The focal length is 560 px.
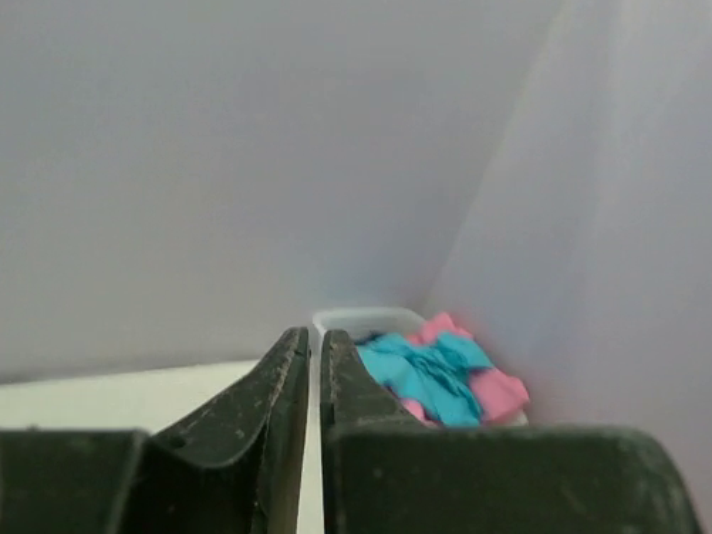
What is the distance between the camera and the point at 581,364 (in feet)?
2.987

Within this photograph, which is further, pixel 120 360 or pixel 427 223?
pixel 427 223

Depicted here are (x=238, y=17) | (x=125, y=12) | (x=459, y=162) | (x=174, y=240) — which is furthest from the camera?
(x=459, y=162)

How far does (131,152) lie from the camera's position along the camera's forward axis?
694 millimetres

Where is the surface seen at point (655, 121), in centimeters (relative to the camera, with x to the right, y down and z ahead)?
(43.8, -21.3, 82.8)

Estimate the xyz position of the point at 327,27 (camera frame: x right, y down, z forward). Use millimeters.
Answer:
(-38, -320, 747)

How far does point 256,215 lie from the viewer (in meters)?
0.847

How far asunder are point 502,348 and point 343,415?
3.249 feet

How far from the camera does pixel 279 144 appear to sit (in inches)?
31.68

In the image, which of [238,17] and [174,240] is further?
[174,240]

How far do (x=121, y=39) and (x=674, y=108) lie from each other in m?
0.743

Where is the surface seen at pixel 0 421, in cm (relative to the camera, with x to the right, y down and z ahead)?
(-46.4, 20.1, 70.1)

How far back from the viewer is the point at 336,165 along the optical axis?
2.877ft

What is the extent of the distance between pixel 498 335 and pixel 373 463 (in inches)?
41.21

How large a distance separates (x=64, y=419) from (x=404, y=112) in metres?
0.675

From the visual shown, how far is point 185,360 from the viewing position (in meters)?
0.921

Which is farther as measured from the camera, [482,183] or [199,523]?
[482,183]

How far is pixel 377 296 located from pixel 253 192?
0.375 meters

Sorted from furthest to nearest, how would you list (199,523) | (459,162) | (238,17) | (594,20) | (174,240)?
(459,162) → (594,20) → (174,240) → (238,17) → (199,523)

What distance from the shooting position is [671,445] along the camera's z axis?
80.4 centimetres

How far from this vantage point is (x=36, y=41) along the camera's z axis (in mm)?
577

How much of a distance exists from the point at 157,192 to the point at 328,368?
0.693 m

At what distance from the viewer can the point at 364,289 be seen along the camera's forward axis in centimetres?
106.7
